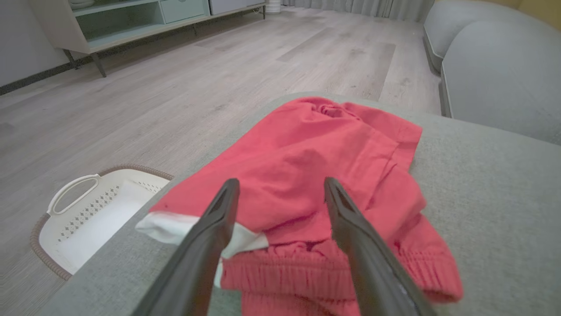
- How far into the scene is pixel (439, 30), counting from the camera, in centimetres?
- It's about 136.4 cm away.
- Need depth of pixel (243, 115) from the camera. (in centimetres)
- Estimated at 96.1 cm.
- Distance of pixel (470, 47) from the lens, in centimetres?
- Roughly 84.6 cm.
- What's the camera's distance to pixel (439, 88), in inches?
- 47.1 in or so.
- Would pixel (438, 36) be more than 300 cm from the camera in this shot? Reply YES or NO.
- NO
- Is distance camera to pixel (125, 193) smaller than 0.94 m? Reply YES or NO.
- YES
